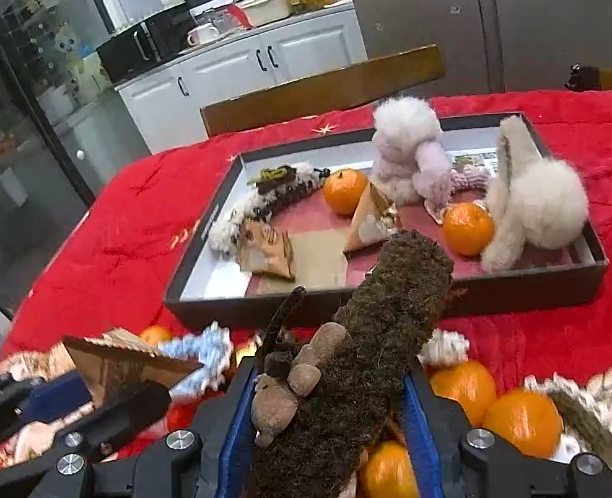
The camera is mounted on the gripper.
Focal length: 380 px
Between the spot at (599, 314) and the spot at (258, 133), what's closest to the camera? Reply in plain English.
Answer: That would be the spot at (599, 314).
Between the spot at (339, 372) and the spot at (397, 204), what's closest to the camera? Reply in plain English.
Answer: That would be the spot at (339, 372).
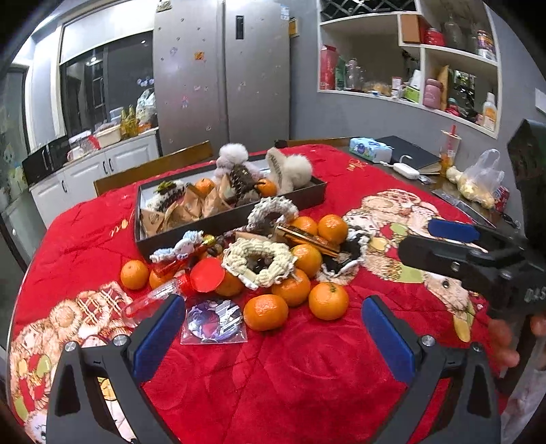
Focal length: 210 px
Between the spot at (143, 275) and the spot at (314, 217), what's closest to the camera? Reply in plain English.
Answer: That would be the spot at (143, 275).
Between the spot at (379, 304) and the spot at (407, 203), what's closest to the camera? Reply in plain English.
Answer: That would be the spot at (379, 304).
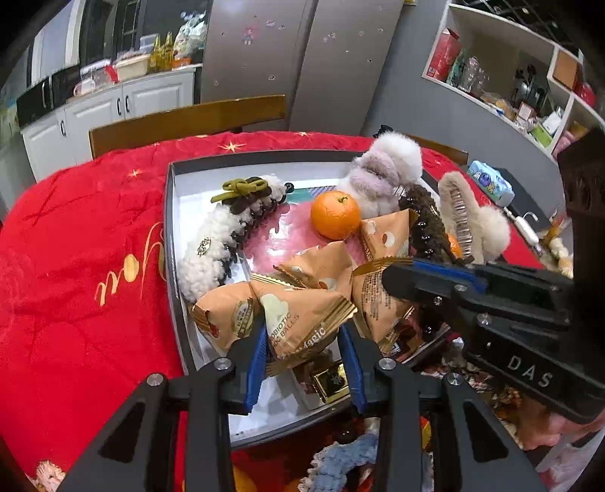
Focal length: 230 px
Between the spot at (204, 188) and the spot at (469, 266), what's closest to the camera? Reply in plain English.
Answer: That would be the spot at (469, 266).
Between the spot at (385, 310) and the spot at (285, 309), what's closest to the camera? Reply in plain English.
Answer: That would be the spot at (285, 309).
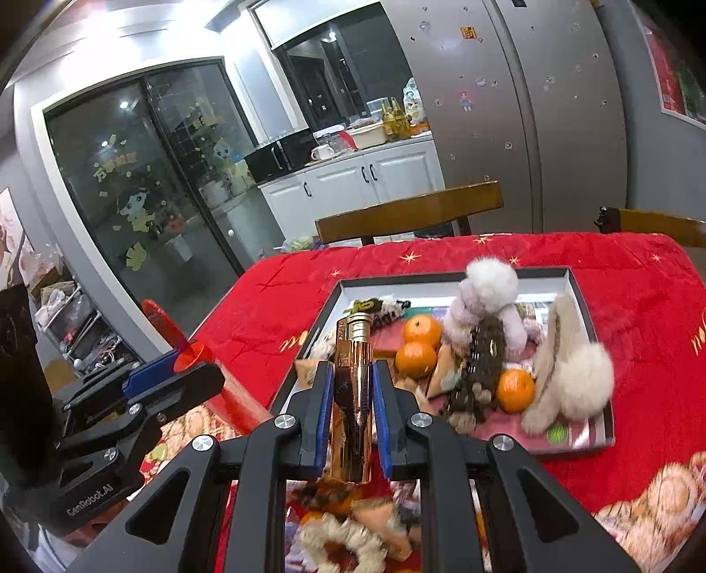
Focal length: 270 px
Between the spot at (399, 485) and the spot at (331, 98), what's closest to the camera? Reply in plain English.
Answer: That would be the spot at (399, 485).
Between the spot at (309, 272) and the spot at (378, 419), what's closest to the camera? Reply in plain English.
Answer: That would be the spot at (378, 419).
